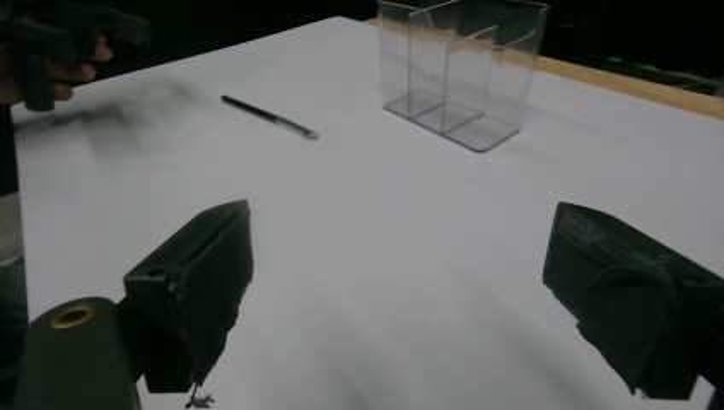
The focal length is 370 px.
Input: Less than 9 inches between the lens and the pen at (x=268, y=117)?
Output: No.
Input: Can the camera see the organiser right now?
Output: Yes.
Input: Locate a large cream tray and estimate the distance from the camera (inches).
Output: I can't answer that: there isn't a large cream tray in the photo.
